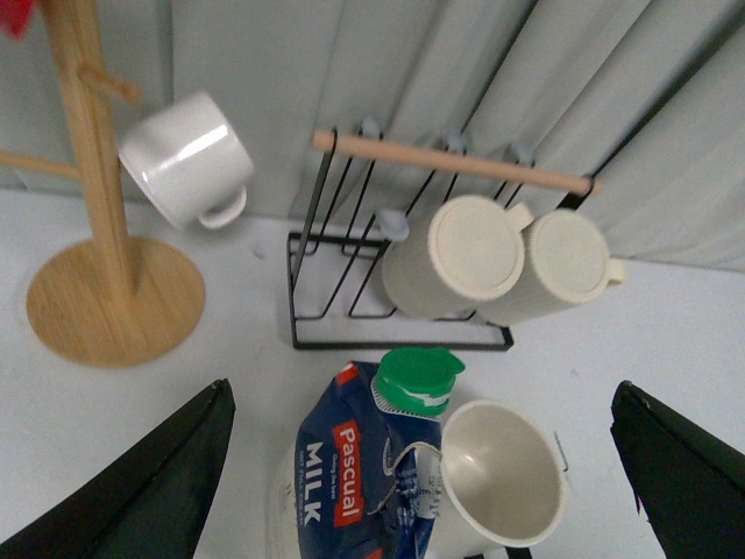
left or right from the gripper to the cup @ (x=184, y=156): left
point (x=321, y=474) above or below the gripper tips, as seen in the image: below
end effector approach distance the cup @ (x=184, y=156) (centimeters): 21
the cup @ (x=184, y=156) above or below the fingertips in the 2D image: above
